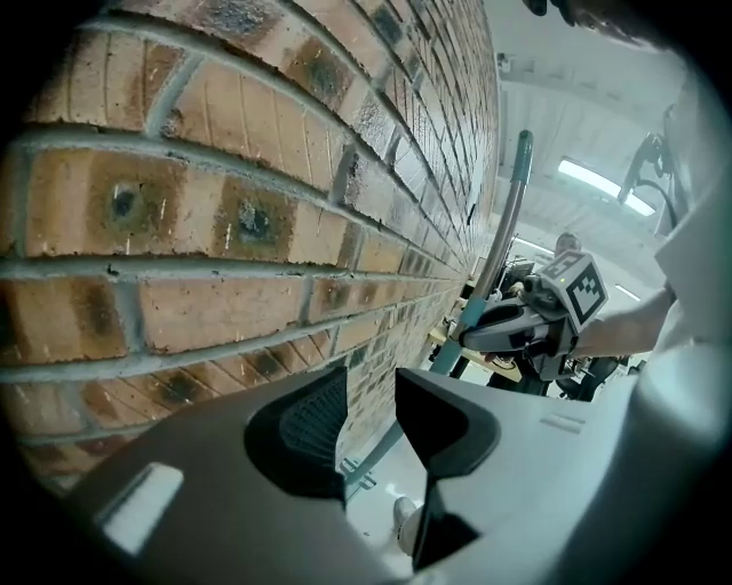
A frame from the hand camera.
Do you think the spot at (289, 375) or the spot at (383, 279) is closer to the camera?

spot at (289, 375)

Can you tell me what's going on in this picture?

A wide-angle gripper view shows open black-tipped jaws beside a brick wall, with another gripper device bearing a black-and-white marker near a long pole in a brightly lit room.

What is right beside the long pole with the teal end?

A brick wall

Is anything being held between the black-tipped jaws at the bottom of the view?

No, the jaws are open with nothing gripped between them.

